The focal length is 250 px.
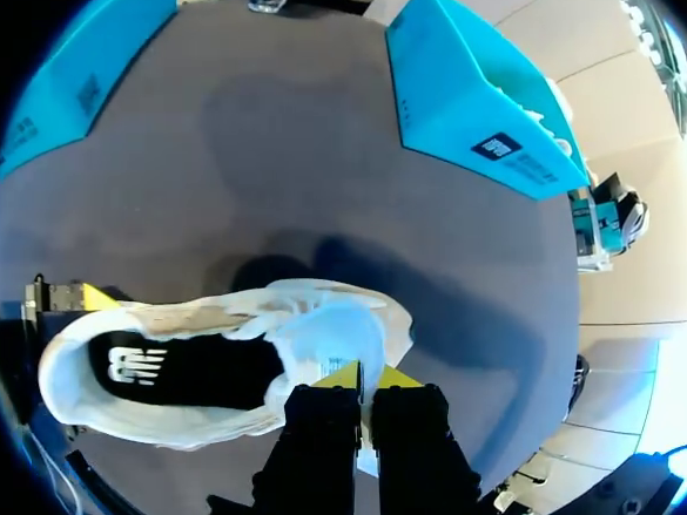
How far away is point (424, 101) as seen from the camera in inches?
9.15

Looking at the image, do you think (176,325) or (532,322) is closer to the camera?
(176,325)

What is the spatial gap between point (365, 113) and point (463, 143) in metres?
0.126

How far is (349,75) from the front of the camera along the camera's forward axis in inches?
10.60

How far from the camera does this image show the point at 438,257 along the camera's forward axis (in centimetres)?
27.5

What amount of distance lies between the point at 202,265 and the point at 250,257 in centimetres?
4.4

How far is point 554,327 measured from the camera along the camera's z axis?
1.265ft

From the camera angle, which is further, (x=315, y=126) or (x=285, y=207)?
(x=315, y=126)

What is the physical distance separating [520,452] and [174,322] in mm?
667

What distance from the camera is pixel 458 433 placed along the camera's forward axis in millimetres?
257

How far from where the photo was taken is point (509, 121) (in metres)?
0.193

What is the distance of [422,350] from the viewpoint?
0.251 metres

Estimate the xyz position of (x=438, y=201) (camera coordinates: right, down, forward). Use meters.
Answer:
(0.117, -0.072, 0.288)

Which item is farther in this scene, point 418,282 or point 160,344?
point 418,282

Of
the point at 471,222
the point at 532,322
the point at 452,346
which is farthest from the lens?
the point at 532,322

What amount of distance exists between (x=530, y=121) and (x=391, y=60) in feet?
0.784

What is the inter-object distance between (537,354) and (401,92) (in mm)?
520

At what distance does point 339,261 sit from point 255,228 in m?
0.084

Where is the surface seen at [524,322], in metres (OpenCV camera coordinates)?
(0.310, 0.109, 0.333)

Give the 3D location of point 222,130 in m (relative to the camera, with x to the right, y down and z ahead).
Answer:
(-0.125, -0.129, 0.206)

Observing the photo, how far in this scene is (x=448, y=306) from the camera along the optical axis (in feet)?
0.892

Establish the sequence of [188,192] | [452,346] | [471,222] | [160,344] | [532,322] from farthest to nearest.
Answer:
[532,322], [471,222], [452,346], [188,192], [160,344]

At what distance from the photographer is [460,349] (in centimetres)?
27.2
